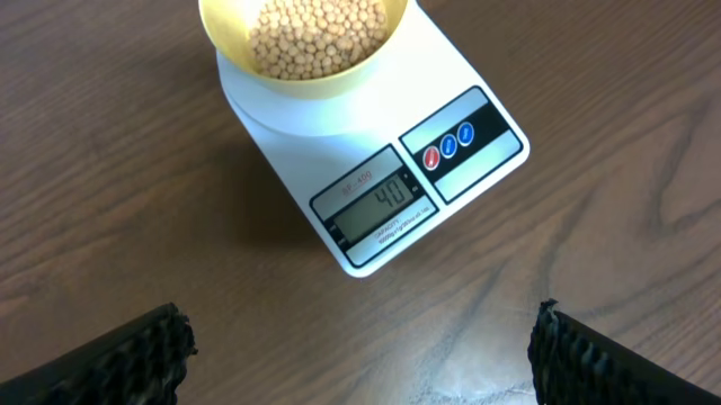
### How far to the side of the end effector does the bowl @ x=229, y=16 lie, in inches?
Close to 3.1 inches left.

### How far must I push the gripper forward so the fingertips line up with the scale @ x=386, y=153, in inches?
Around 6.4 inches forward.

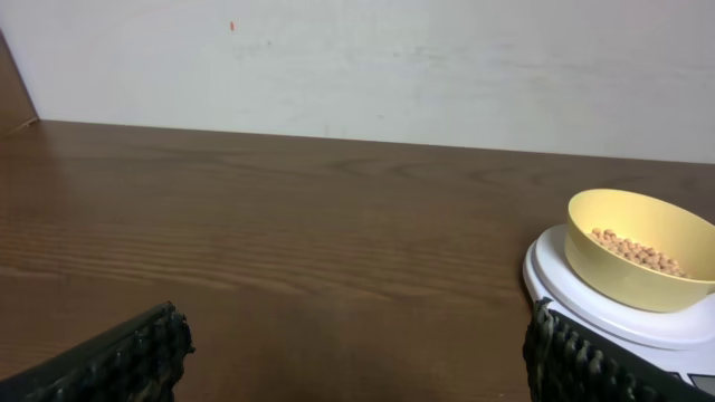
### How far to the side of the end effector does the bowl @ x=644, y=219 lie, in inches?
Close to 10.1 inches right.

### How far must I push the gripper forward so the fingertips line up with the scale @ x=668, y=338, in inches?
Around 4.7 inches forward.

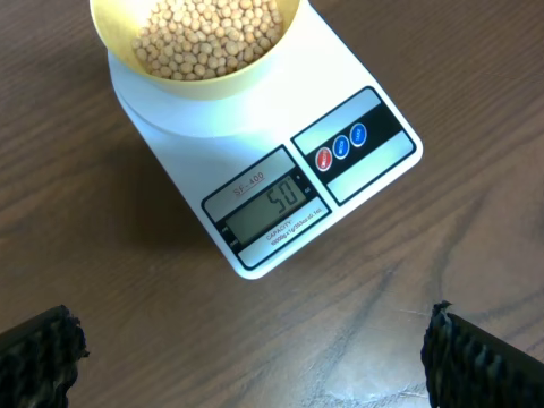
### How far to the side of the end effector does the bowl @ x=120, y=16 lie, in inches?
Close to 3.1 inches left.

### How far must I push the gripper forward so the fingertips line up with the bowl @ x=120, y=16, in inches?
Around 6.6 inches forward.

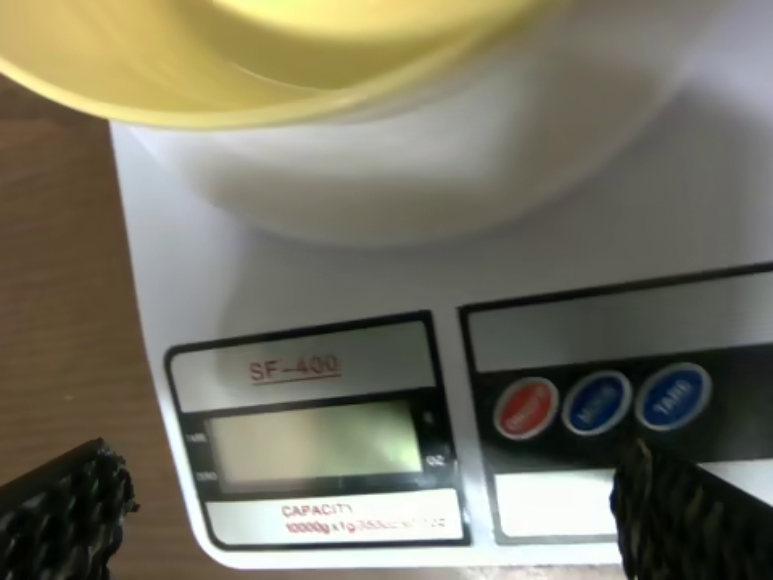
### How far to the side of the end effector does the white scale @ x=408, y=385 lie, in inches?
Close to 0.4 inches right.

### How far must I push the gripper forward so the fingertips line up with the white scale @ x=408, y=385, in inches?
Around 1.0 inches forward.

